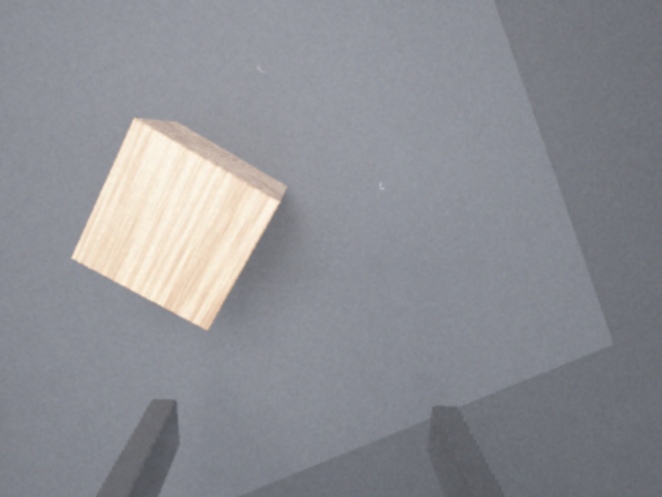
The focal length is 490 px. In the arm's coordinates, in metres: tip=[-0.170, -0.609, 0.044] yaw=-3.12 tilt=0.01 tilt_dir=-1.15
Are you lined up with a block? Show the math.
Block: pixel (177, 220)
Where the gripper would land: (305, 341)
Error right in the image: about -0.037 m
Error up in the image: about 0.057 m
Image right, in the arm's axes = (cos(yaw), sin(yaw)) = (cos(-3.12), sin(-3.12)) = (-1.000, -0.022)
Image up, in the arm's axes = (-sin(yaw), cos(yaw)) = (0.022, -1.000)
Move = error right * image right + error up * image up = -0.037 * (-1.000, -0.022) + 0.057 * (0.022, -1.000) = (0.038, -0.056) m
Target = tip + move = (-0.170, -0.609) + (0.038, -0.056) = (-0.132, -0.665) m
Distance to move = sqrt(0.038^2 + (-0.056)^2) = 0.068 m
Lined up (within 0.02 m)? 0.068 >= 0.02, so no
